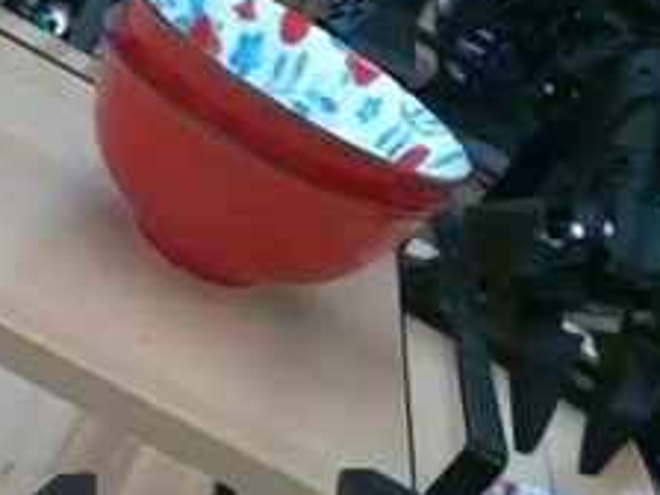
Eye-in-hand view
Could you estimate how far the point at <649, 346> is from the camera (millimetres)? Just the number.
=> 476
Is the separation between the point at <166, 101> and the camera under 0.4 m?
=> Yes.
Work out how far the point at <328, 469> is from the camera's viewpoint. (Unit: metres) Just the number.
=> 0.24
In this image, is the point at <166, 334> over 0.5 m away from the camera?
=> No.
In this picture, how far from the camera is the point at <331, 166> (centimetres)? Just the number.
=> 25
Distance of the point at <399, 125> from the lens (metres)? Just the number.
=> 0.33
